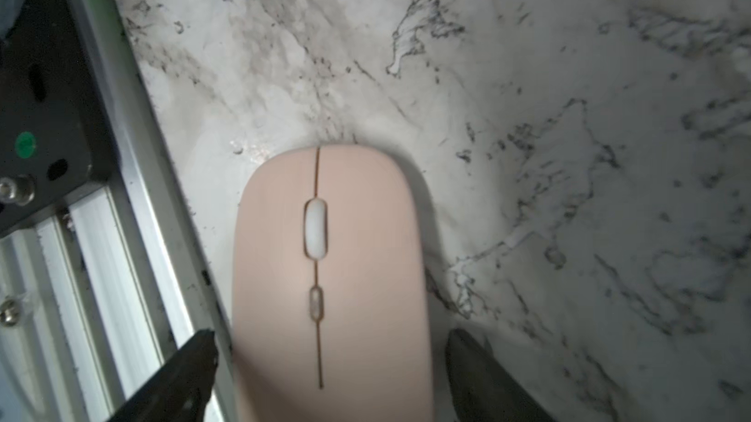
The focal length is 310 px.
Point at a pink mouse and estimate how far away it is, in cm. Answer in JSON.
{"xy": [332, 272], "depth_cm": 8.9}
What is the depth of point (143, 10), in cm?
12.7
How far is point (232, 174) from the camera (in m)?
0.115
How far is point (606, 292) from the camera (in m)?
0.089
